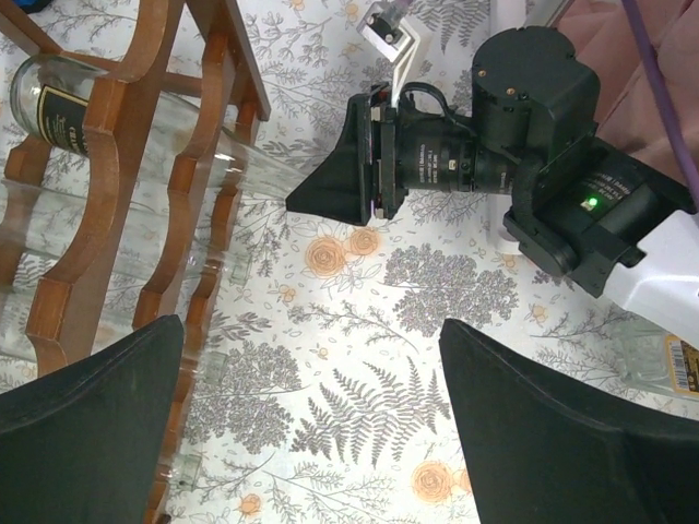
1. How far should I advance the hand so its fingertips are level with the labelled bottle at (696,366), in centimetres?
10.2 cm forward.
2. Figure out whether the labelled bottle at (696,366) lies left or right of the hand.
Going by the photo, right.
